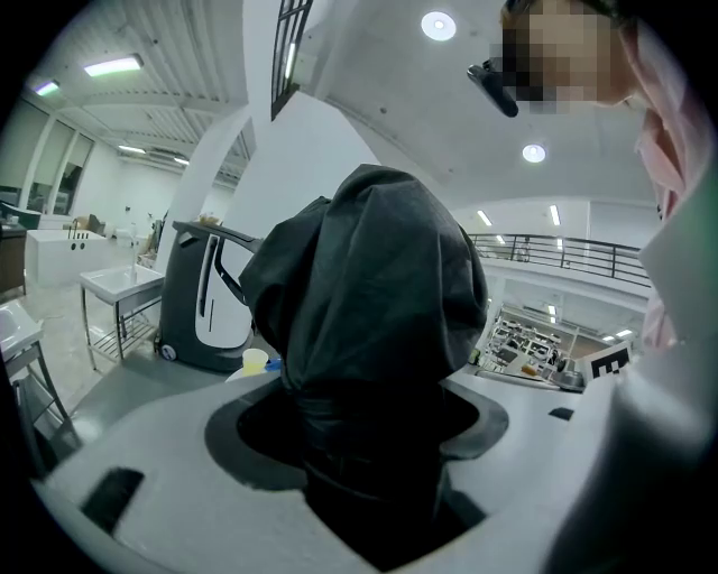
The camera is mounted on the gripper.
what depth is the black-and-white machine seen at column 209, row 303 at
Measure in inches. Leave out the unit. 36.6
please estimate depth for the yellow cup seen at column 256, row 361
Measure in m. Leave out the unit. 0.428
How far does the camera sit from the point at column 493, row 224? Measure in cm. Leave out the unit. 645.4
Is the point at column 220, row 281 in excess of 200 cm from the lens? No.
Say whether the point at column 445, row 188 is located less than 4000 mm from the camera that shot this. No.
